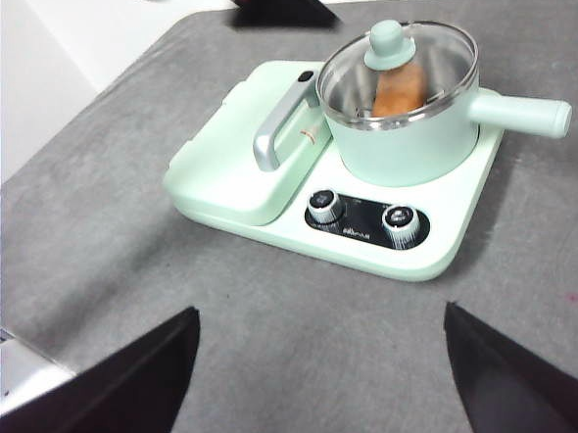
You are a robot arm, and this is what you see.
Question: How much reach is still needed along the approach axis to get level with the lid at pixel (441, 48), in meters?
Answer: 0.366 m

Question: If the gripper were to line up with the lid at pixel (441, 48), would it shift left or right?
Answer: Right

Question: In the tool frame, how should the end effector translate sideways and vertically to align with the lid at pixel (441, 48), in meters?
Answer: Right: 0.119 m; up: 0.066 m

